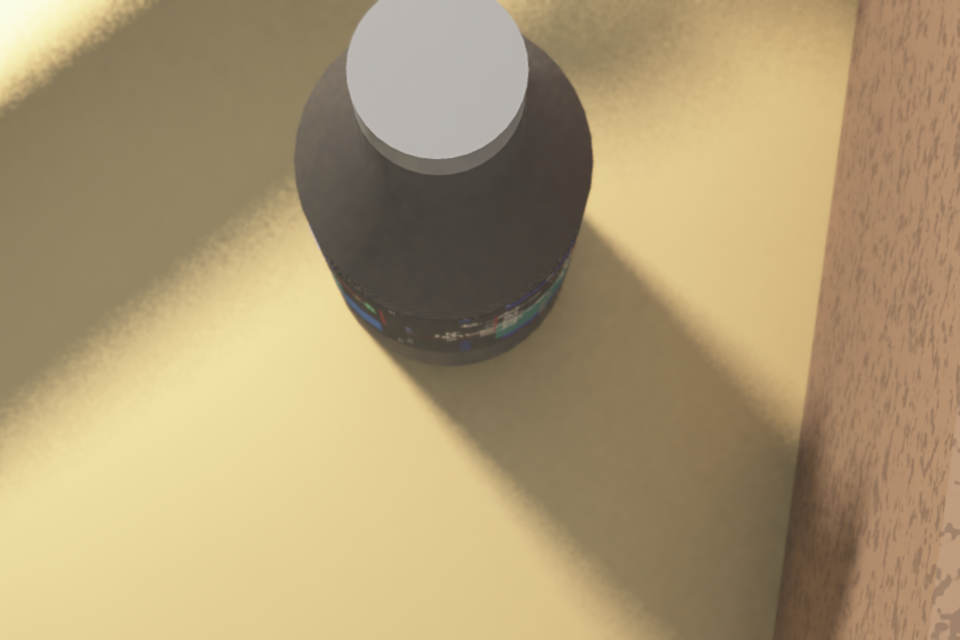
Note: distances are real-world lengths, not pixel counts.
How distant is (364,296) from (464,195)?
7.8 cm

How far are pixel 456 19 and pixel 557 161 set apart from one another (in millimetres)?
75

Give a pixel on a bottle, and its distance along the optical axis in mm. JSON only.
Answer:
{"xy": [445, 178], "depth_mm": 452}

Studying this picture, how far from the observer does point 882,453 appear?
512 millimetres

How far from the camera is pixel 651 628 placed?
2.132ft

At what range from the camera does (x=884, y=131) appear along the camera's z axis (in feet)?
1.897

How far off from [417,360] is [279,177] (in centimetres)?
5.9

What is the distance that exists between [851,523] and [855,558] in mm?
14

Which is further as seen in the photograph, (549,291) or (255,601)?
(255,601)

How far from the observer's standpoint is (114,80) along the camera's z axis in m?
0.663

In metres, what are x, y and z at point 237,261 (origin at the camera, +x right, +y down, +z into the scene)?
(-0.061, -0.015, 0.659)

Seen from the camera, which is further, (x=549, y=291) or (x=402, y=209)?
(x=549, y=291)

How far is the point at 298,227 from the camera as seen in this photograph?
660 millimetres

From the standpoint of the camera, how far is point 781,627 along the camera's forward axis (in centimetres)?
63.5

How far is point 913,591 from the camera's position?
1.483 ft

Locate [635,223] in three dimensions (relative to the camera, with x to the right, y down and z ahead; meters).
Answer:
(0.039, -0.024, 0.660)

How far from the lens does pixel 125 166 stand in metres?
0.661

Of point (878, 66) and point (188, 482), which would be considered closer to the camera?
point (878, 66)
